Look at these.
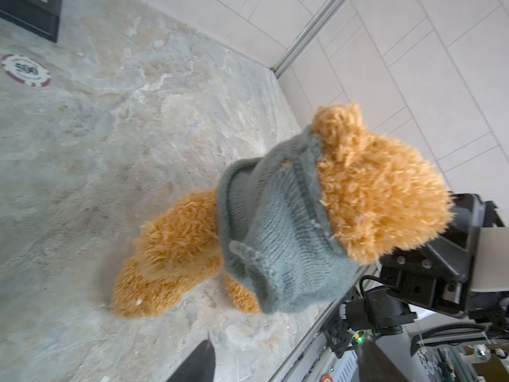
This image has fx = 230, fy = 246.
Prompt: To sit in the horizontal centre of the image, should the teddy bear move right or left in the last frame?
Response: Left.

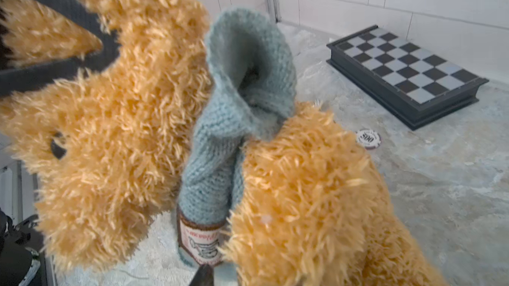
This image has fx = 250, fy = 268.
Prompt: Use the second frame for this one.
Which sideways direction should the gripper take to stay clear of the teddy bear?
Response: Right.

